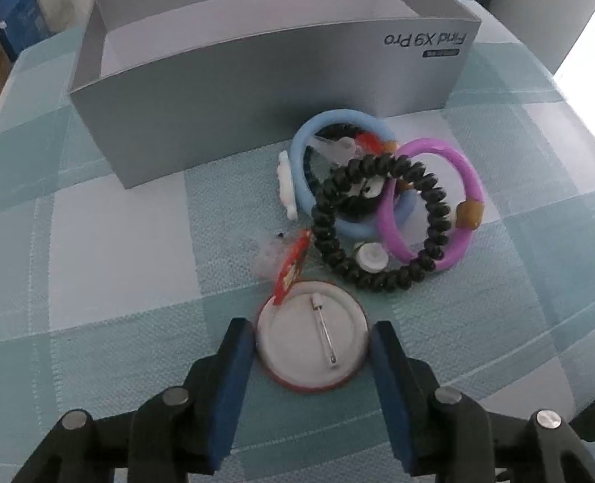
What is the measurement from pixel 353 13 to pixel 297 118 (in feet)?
0.39

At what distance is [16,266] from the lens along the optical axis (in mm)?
132

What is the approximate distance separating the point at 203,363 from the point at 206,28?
19.1cm

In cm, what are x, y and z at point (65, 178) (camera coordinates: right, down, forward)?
(-12.5, -3.4, 15.4)

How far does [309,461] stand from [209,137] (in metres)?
0.14

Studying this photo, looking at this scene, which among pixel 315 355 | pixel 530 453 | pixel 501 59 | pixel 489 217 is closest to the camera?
pixel 530 453

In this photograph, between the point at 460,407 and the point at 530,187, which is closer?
the point at 460,407

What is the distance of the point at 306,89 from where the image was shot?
0.14m

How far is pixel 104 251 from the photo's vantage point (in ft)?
0.45

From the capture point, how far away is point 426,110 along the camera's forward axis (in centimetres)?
17.9

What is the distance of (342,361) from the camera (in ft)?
0.38

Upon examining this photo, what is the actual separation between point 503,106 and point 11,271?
11.88 inches

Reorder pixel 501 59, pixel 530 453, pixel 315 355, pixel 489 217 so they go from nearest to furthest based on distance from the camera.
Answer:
pixel 530 453 → pixel 315 355 → pixel 489 217 → pixel 501 59

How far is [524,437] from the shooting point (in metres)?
0.06

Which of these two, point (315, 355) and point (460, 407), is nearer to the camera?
point (460, 407)

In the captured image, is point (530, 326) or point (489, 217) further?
point (489, 217)

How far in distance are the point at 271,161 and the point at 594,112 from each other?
491mm

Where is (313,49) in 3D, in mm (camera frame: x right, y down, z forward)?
(6, -75, 121)

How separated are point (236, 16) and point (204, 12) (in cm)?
2.1

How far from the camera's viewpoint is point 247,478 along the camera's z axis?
0.337ft

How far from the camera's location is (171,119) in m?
0.13

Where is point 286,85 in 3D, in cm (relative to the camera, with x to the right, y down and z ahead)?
(-0.5, -6.5, 13.4)

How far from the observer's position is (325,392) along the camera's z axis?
117 millimetres
